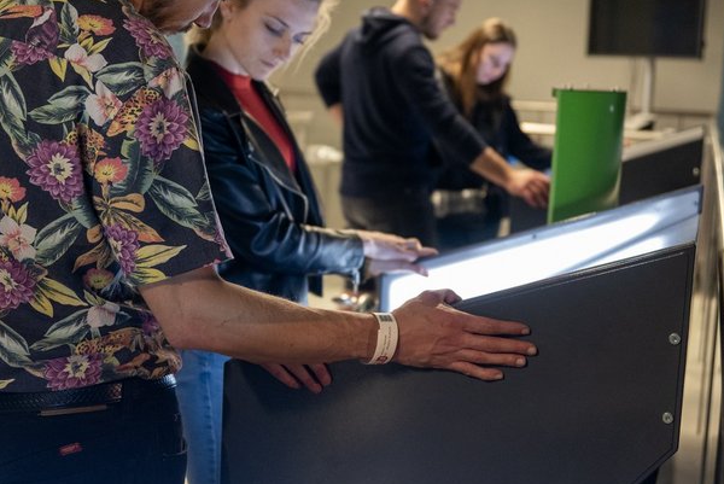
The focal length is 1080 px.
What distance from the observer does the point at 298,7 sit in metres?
1.83

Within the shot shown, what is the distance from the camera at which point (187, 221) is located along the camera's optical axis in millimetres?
1098

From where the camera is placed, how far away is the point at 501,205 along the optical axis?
374cm

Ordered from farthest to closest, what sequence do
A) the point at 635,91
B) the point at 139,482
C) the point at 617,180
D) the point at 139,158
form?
the point at 635,91, the point at 617,180, the point at 139,482, the point at 139,158

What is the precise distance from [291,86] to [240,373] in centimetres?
811

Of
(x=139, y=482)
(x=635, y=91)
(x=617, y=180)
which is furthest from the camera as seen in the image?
(x=635, y=91)

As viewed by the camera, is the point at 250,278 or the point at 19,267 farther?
the point at 250,278

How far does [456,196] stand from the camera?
3.62m

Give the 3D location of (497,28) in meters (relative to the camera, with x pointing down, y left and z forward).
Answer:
(-0.74, -0.47, 3.74)

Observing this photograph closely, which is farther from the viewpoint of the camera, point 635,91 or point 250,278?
point 635,91

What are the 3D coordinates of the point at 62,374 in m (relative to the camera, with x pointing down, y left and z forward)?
(0.15, 0.33, 1.18)

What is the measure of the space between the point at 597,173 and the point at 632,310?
0.93 meters

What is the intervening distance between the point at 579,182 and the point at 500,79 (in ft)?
5.96

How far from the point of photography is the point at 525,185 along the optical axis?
265cm

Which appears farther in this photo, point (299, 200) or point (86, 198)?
point (299, 200)

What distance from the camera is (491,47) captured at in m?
3.77

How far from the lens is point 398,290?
5.82 ft

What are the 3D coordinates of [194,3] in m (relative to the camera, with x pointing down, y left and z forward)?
(-0.27, 0.19, 1.23)

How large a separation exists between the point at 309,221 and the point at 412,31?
146 centimetres

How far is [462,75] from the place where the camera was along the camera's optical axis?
380cm

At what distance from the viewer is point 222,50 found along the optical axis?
1.78m

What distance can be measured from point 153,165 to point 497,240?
0.72 m

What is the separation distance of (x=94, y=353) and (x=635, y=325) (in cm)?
59
